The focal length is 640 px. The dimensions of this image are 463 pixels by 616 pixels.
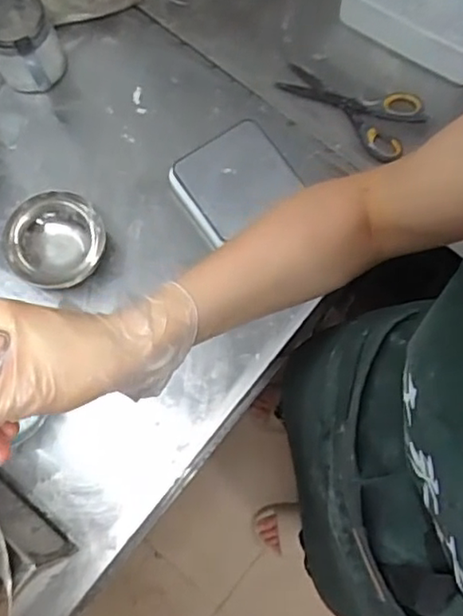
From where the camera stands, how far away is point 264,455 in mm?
1490

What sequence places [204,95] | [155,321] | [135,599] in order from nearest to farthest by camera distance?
[155,321] < [204,95] < [135,599]

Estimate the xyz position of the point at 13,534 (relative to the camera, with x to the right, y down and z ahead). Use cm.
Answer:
(-20.5, 21.1, 62.3)

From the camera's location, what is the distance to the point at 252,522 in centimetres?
143.3

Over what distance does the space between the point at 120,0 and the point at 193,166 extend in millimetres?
269

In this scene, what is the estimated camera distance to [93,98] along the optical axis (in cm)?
82.2

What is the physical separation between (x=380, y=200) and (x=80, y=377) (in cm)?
22.7

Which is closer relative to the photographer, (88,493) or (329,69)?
(88,493)

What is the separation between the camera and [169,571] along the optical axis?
1449 mm

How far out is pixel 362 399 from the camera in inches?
22.90

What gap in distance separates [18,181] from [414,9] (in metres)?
0.571

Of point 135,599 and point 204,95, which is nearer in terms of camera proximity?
point 204,95

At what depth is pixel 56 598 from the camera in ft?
2.256

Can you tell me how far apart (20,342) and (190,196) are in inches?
17.70

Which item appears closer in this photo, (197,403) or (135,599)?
(197,403)

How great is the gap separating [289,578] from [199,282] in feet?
3.850

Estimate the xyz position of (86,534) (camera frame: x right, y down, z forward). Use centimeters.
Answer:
(-15.5, 24.1, 70.7)

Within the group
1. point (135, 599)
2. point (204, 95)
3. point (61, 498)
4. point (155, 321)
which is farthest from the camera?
point (135, 599)

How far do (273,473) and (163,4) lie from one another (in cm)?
104.6

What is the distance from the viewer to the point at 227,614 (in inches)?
55.21

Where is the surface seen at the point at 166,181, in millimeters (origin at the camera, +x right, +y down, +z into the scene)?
(-81, -159, 784)

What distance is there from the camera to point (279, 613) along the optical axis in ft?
4.596

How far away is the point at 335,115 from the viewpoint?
0.811m
